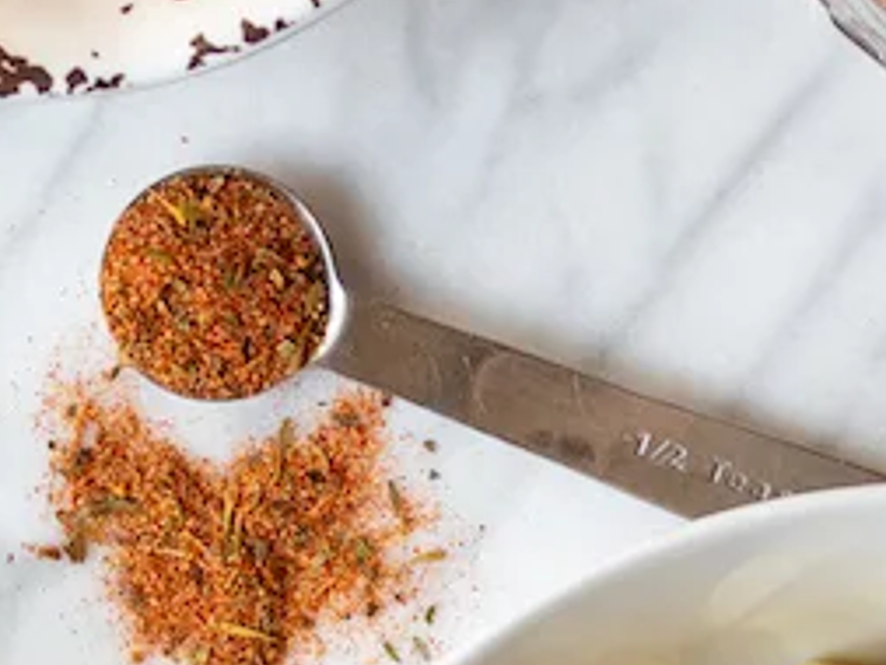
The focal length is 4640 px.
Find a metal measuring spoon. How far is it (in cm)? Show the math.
Position in the image: (544, 393)
Endpoints: (138, 197), (863, 484)
Span in pixels = √((863 − 138)² + (484 − 197)²) = 780 px
True span ≈ 9.7 cm
Depth = focal length × true span / span in pixels = 4640 × 9.7 / 780 = 57.7 cm
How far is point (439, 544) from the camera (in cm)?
58.7
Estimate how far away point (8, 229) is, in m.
0.59
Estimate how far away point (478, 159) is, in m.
0.59
